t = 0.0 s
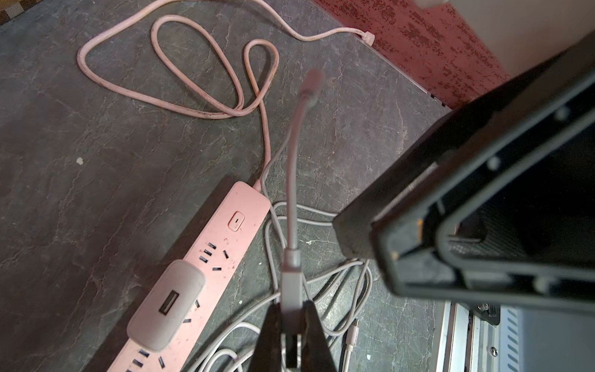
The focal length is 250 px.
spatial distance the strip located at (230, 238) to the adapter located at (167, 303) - 0.086 m
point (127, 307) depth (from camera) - 0.209 m
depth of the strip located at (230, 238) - 0.232 m
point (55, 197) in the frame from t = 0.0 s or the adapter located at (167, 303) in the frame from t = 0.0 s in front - the adapter located at (167, 303) in the frame from t = 0.0 s
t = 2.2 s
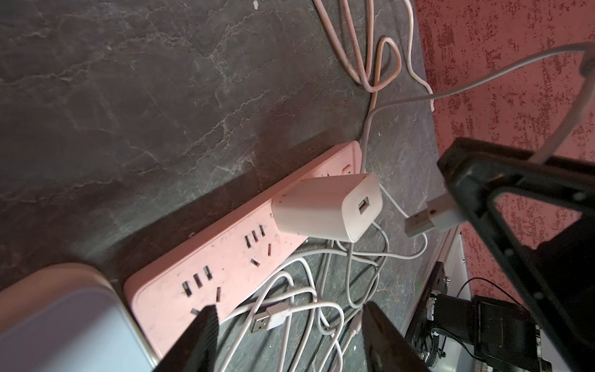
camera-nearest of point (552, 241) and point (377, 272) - point (552, 241)
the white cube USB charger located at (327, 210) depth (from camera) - 0.138 m
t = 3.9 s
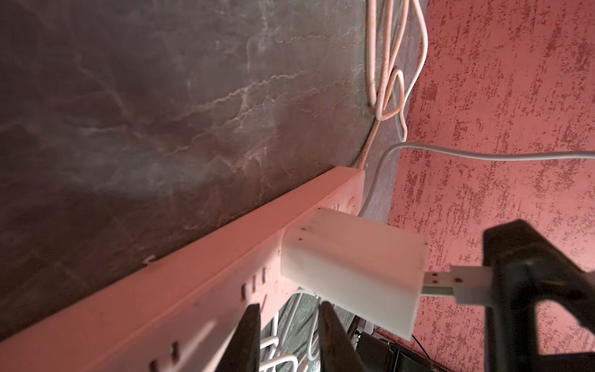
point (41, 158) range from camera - 0.059 m
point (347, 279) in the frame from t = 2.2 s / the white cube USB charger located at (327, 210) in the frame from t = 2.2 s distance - 0.172 m
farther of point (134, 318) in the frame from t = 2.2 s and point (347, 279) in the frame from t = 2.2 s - point (347, 279) in the frame from t = 2.2 s
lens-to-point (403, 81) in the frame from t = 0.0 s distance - 0.477 m
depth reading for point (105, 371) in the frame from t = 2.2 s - 0.100 m
